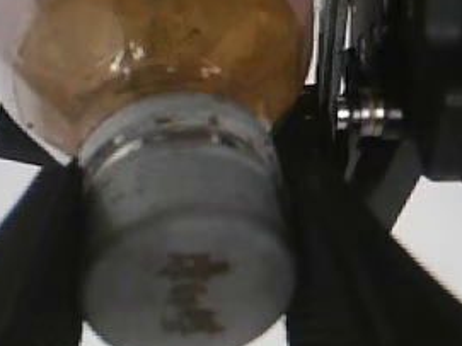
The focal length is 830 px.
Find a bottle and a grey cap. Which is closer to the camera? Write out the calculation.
Bottle: at (147, 21), depth ≈ 12.9 cm
Grey cap: at (188, 259), depth ≈ 10.2 cm
Depths: 10.2 < 12.9
Closer to the camera: grey cap
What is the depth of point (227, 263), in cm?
10.3
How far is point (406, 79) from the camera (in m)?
0.14
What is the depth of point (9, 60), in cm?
14.2
